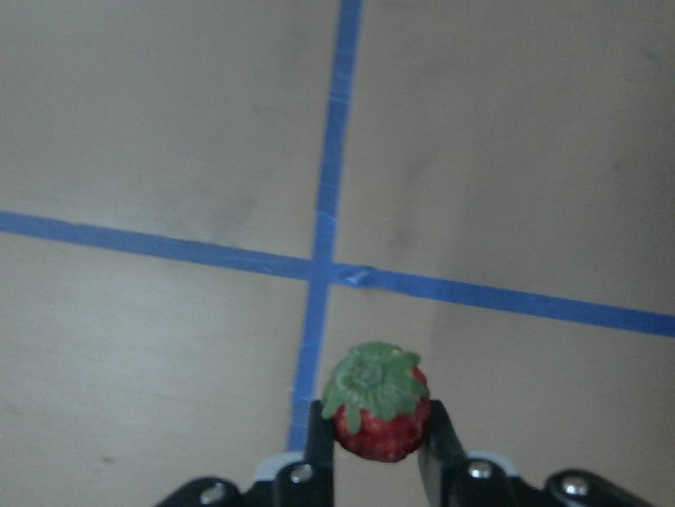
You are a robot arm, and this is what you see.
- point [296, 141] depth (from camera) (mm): 220
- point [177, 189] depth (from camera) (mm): 225
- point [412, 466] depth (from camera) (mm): 231
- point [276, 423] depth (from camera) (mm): 232
